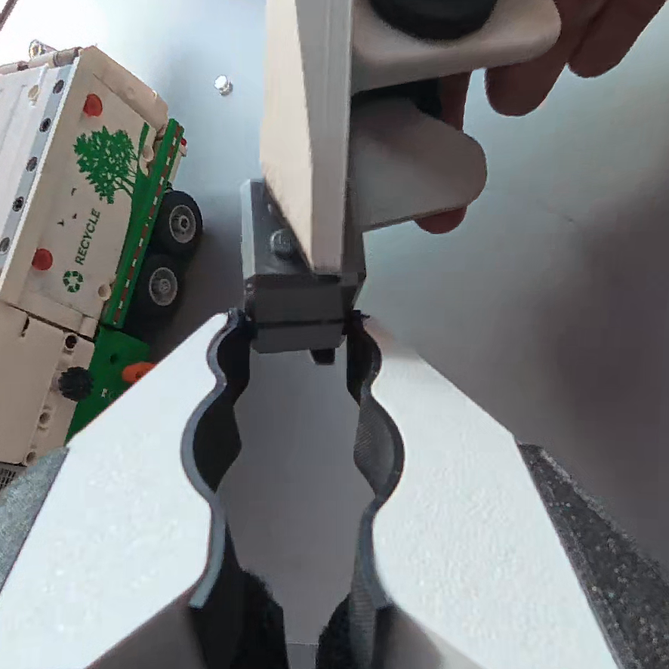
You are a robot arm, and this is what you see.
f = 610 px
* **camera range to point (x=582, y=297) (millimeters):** 212
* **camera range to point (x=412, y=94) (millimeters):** 182
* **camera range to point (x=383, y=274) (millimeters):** 250
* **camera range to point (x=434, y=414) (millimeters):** 104
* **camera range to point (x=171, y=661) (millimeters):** 64
